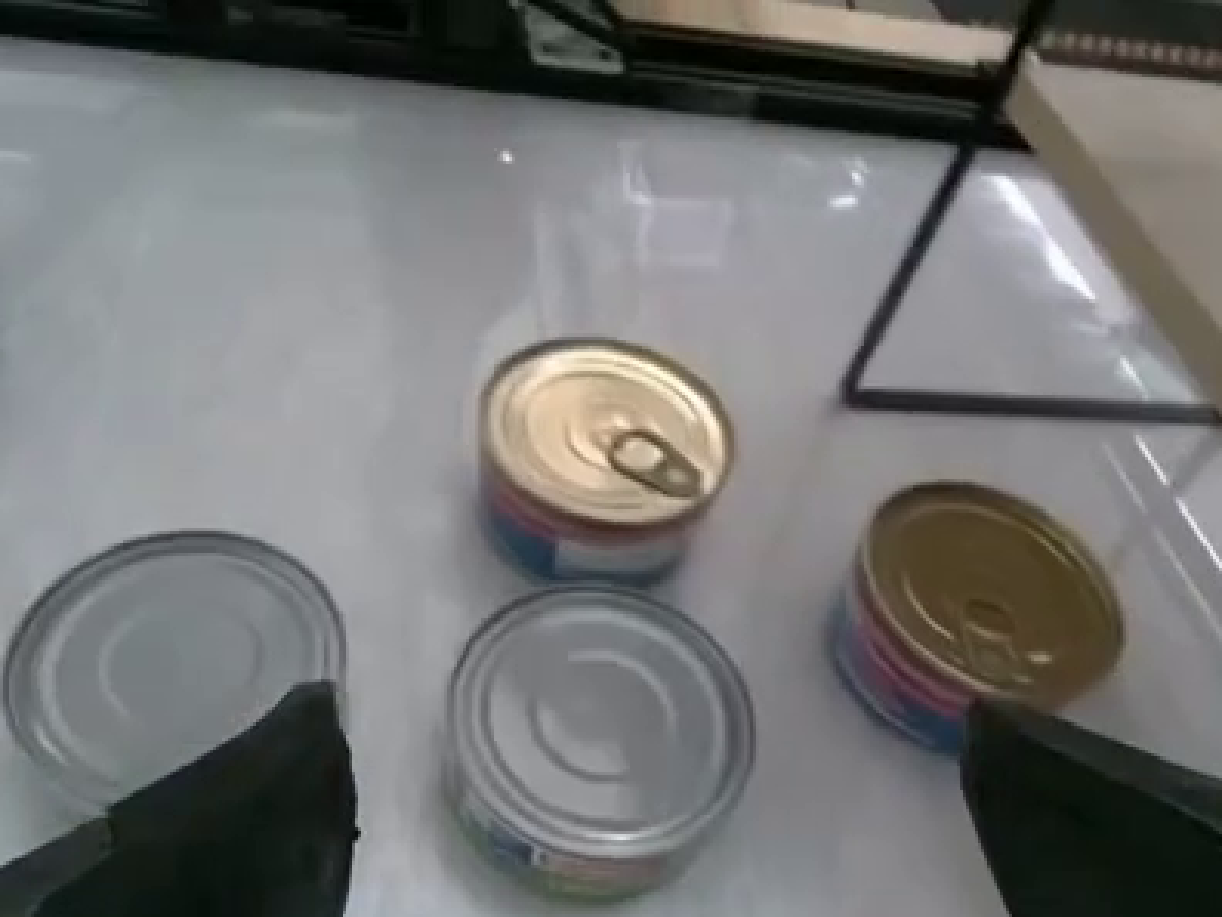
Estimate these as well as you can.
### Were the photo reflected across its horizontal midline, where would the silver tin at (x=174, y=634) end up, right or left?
left

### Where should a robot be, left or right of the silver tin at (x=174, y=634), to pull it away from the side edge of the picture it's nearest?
right

